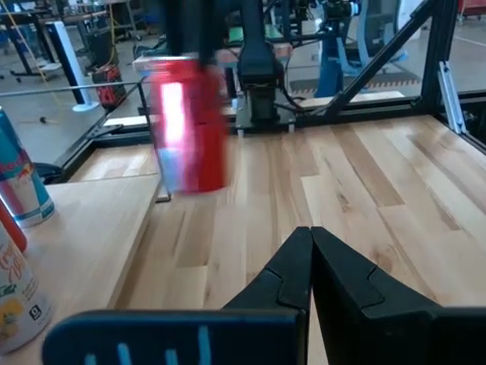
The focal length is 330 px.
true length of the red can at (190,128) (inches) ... 4
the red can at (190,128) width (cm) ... 6
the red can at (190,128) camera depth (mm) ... 278
